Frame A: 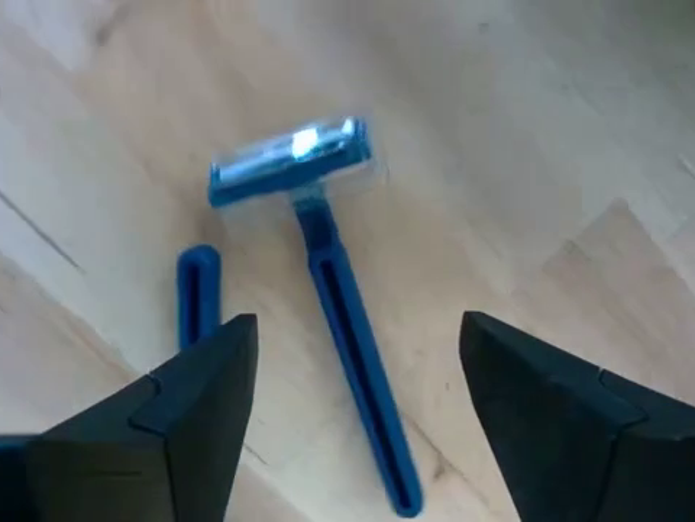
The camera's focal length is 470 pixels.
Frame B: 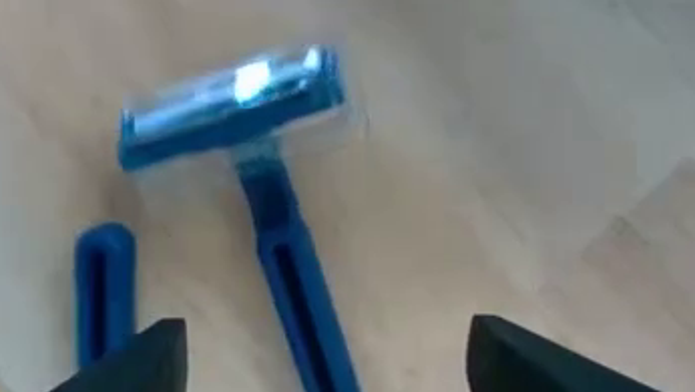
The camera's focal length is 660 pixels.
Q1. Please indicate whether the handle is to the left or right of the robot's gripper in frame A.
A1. left

